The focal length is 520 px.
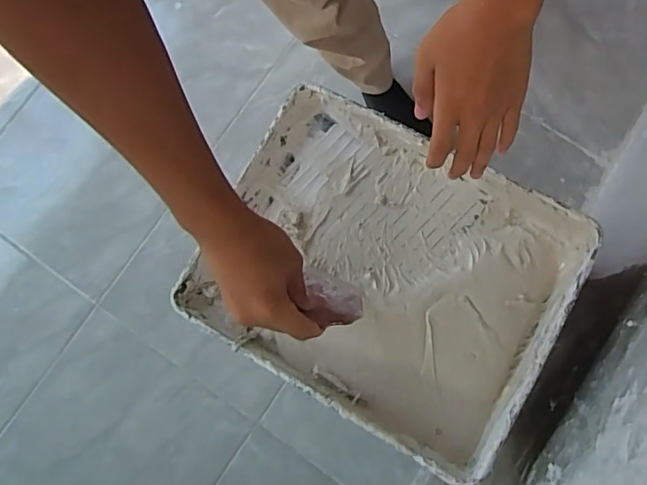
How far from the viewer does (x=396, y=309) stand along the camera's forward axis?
0.534 meters

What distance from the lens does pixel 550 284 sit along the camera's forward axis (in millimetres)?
519

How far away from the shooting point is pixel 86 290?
1.112 meters

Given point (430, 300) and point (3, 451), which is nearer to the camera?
point (430, 300)

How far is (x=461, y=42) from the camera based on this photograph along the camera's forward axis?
1.203ft

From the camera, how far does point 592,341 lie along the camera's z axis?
0.498m

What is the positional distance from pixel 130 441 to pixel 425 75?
36.46 inches

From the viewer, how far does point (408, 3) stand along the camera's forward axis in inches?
42.62

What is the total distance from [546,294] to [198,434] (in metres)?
0.755

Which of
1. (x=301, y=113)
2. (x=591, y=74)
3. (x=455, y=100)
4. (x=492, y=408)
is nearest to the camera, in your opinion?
(x=455, y=100)

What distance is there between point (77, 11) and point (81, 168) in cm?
92.5

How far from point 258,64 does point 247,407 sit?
68.9 cm

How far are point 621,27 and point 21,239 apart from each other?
1289 mm

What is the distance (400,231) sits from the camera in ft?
1.807

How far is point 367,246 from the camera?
1.824 ft

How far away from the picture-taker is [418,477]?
93.1 cm

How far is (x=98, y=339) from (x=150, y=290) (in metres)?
0.130

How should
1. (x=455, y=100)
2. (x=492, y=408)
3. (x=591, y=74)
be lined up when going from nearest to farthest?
(x=455, y=100) → (x=492, y=408) → (x=591, y=74)

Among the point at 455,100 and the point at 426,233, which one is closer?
the point at 455,100

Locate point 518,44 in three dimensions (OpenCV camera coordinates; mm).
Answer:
(148, -149, 362)

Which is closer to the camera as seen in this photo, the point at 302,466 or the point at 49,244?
the point at 302,466

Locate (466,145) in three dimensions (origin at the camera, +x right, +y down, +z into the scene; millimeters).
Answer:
(124, -83, 423)

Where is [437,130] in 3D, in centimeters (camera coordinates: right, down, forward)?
(9.7, -9.3, 41.4)
